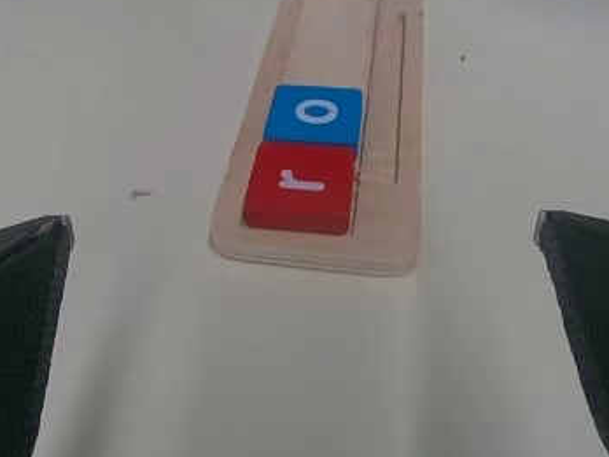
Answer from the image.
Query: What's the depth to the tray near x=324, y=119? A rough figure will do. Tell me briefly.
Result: The estimated depth of the tray near x=324, y=119 from the camera is 26 cm.
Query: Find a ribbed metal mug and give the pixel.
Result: I don't see any ribbed metal mug in this image.
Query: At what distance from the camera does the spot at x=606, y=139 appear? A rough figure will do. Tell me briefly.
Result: The spot at x=606, y=139 is at a depth of 27 cm.
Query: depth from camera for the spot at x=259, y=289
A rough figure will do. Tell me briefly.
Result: The camera is separated from the spot at x=259, y=289 by 22 cm.
